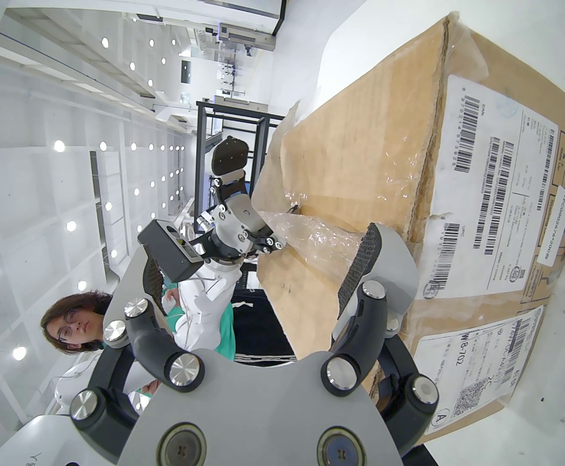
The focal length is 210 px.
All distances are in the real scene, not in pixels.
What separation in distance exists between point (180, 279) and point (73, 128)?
5.69 m

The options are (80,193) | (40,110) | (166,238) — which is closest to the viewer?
(166,238)

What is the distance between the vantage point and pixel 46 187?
364.1 centimetres

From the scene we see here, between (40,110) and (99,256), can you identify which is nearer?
(40,110)

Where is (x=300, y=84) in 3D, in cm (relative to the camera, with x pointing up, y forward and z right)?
(174.2, 265.2, 38.6)

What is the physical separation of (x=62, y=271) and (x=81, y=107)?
3.29 m

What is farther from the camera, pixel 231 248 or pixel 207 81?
pixel 207 81

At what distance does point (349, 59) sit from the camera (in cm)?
41.9

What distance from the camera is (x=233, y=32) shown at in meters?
3.79

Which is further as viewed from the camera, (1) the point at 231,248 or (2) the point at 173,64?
(2) the point at 173,64

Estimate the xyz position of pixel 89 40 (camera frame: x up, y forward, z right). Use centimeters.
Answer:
(333.2, 361.5, -328.5)

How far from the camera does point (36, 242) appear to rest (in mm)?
3543

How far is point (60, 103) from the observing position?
369.3cm

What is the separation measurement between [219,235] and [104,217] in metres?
6.08

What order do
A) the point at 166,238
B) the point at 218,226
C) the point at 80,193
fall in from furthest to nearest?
the point at 80,193 → the point at 218,226 → the point at 166,238

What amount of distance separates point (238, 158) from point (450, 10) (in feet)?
0.99

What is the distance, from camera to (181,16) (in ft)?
11.31

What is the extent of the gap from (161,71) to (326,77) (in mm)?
6473

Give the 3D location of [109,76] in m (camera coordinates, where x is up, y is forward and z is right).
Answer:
(3.317, 4.679, -3.643)

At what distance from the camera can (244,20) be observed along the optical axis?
3517mm

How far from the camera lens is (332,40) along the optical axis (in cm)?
49.0

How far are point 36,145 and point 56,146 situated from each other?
332mm

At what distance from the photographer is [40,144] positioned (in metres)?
3.46
